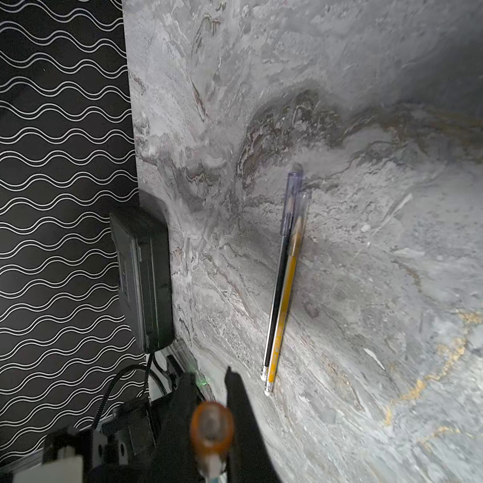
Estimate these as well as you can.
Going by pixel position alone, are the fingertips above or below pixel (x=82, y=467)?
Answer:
above
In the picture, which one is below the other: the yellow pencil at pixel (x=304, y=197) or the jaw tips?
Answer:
the jaw tips
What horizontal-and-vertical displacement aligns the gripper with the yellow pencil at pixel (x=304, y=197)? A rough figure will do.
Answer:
right 63 mm, then up 21 mm
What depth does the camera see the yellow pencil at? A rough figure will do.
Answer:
205 mm
